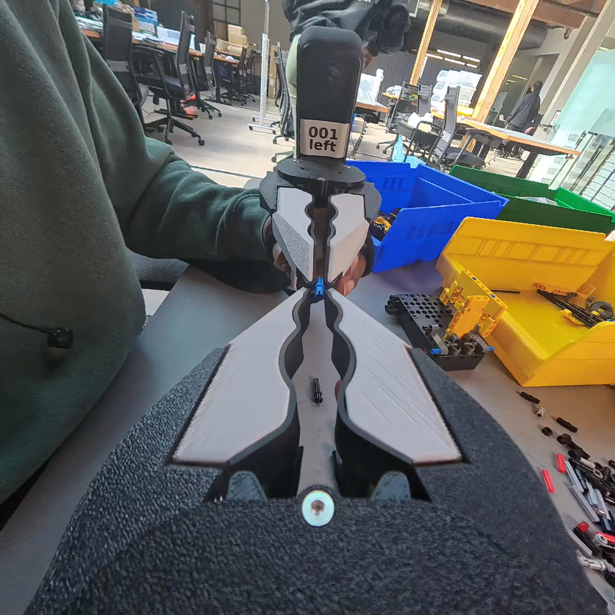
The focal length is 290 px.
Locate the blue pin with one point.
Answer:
(318, 287)

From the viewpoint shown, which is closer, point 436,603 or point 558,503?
point 436,603

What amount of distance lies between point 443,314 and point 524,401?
0.118 meters

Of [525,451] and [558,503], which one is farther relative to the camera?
[525,451]

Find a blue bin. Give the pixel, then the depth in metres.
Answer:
(425, 213), 0.389 metres

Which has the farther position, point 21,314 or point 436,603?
point 21,314

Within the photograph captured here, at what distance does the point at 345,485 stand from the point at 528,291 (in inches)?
17.61

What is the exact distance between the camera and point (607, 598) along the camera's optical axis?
0.528ft

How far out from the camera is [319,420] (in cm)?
23.3

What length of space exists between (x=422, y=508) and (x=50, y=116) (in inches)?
10.64

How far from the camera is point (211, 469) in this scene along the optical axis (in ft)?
0.201

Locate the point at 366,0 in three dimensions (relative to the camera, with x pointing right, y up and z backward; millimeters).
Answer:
(242, 1212, -1200)

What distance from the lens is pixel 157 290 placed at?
0.446 meters

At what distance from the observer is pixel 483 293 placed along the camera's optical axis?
0.293 metres

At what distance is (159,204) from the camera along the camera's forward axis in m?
0.356

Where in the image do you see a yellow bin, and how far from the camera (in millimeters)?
[560,359], 253 millimeters

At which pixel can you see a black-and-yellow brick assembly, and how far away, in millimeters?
[455, 322], 274 millimeters

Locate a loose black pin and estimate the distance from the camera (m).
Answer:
(316, 390), 0.248 m

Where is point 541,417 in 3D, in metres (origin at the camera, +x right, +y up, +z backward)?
(0.226, -0.106, -0.263)

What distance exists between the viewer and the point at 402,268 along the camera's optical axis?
46.1 centimetres

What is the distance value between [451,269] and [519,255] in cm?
13.3

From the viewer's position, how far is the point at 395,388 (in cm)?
7.9
